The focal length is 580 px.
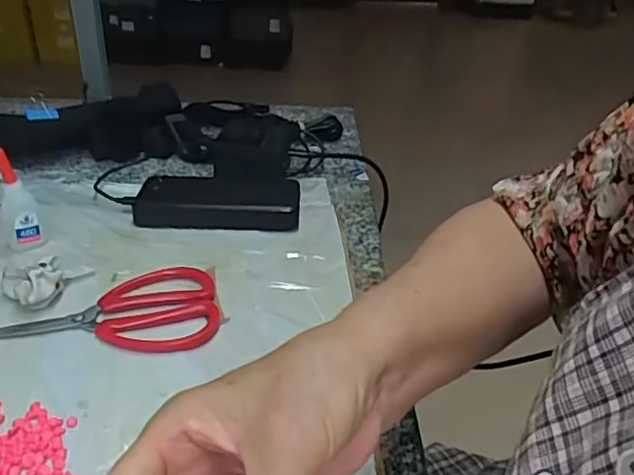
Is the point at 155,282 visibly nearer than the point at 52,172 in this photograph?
Yes

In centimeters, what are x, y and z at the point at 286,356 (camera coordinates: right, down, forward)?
(-1.2, 4.6, 22.5)

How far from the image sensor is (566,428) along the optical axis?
248 mm

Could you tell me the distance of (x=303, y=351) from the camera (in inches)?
8.89

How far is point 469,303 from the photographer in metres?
0.314

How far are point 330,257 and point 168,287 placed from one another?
0.150 m

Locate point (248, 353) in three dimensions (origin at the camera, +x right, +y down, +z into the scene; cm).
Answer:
(-4.9, 8.3, 41.2)

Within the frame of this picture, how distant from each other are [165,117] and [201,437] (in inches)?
21.54

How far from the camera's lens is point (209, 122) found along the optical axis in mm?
802

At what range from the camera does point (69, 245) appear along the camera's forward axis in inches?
20.16

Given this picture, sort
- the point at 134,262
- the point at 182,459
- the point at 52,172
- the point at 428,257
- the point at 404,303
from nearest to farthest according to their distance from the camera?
the point at 182,459
the point at 404,303
the point at 428,257
the point at 134,262
the point at 52,172

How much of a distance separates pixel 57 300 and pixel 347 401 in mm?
318

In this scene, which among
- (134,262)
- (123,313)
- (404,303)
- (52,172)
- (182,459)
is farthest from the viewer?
(52,172)

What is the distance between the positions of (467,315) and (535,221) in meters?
0.088

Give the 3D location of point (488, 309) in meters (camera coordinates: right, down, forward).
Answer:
(0.094, 0.040, 0.329)

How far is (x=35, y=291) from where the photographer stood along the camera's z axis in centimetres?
42.5

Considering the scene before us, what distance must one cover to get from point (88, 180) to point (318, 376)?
514 mm

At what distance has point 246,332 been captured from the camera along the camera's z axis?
0.424 metres

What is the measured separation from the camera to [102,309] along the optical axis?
1.413 ft

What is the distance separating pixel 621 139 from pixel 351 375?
190 mm

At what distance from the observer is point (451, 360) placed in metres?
0.299

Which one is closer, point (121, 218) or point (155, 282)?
point (155, 282)

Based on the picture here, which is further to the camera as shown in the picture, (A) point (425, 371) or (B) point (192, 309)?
(B) point (192, 309)
